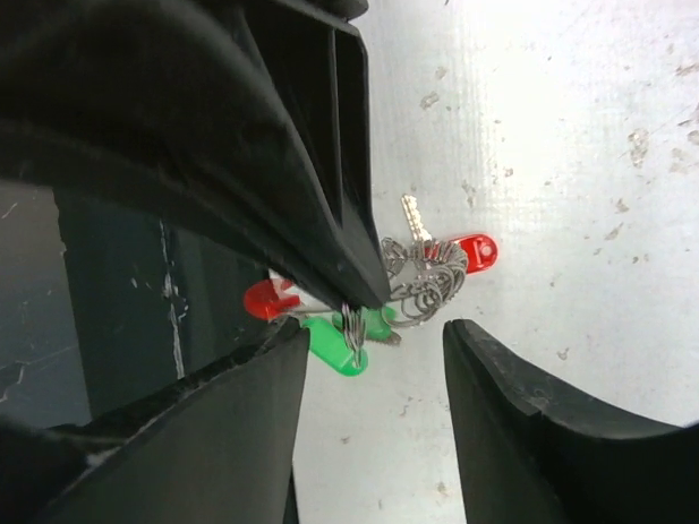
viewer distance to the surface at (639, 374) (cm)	28.7
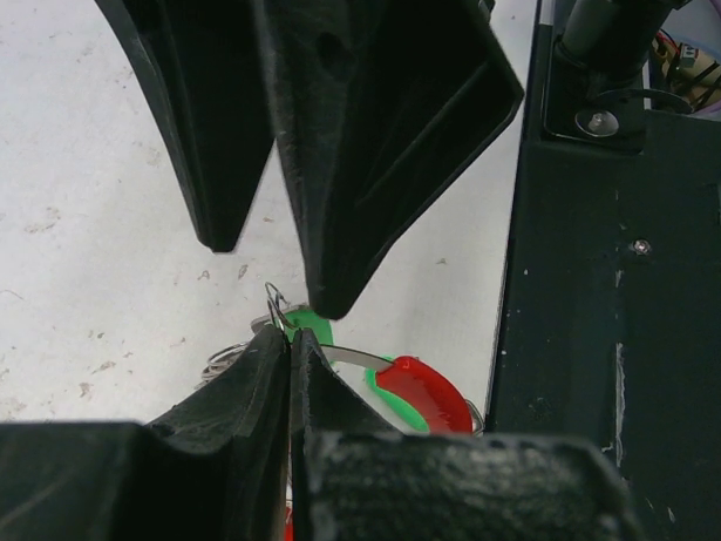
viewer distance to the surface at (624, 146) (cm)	38.3
